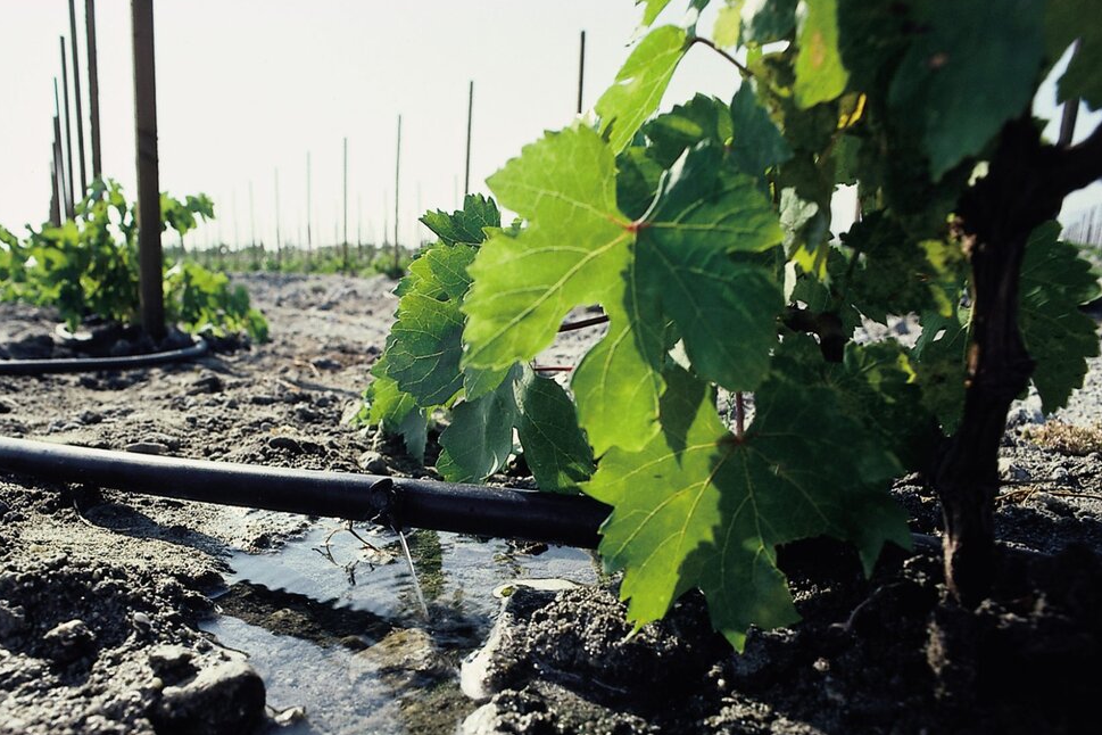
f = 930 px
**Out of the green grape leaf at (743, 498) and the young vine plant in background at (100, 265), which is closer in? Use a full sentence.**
Of the two, the green grape leaf at (743, 498) and the young vine plant in background at (100, 265), the one nearest the camera is the green grape leaf.

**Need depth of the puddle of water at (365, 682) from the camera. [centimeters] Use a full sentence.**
The distance from the camera to the puddle of water at (365, 682) is 36.9 centimeters.

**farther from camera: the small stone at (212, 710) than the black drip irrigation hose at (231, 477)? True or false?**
False

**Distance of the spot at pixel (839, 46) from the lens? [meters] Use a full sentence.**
The camera is separated from the spot at pixel (839, 46) by 0.263 meters.

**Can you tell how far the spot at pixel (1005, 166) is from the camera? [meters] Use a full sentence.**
From the viewpoint of this photo, the spot at pixel (1005, 166) is 0.265 meters away.

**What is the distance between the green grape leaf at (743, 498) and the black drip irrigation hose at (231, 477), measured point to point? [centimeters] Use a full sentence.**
A string stretched from the green grape leaf at (743, 498) to the black drip irrigation hose at (231, 477) would measure 26.5 centimeters.

